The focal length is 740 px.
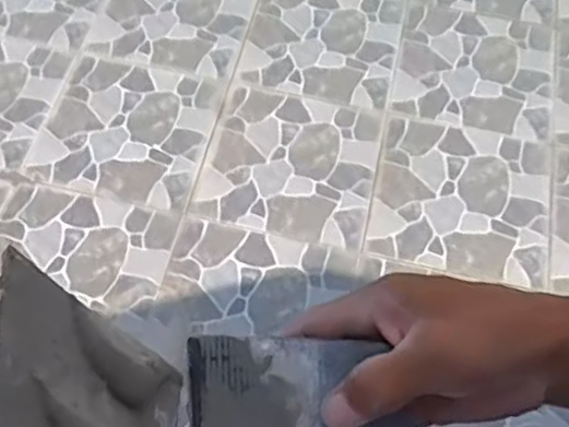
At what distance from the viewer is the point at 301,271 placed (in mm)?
1579

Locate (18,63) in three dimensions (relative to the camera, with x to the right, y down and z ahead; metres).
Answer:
(-0.646, -0.362, 1.740)

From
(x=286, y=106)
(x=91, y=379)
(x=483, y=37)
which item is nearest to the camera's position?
(x=91, y=379)

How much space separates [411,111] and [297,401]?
1.52 m

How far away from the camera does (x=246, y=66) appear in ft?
5.98

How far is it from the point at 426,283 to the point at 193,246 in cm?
125.9

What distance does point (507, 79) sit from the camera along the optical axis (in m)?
1.92

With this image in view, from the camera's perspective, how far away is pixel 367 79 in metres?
1.85

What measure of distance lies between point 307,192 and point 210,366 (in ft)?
4.29

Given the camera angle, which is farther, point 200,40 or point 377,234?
point 200,40

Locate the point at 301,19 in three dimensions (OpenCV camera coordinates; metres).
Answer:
(0.045, -0.513, 1.922)

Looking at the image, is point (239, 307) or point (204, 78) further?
point (204, 78)

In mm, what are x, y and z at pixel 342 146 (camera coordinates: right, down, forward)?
(135, -158, 1734)

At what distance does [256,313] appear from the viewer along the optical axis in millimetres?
1527

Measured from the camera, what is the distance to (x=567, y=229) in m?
1.69

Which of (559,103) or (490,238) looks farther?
(559,103)

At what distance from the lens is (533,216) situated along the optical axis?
5.539 feet

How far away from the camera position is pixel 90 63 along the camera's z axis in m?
1.77

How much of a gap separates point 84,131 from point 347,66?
2.215 feet

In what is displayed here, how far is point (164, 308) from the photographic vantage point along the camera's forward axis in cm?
153.2

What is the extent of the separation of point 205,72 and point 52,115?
383 mm

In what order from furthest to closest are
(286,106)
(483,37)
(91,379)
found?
(483,37)
(286,106)
(91,379)

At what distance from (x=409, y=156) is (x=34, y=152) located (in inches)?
34.23
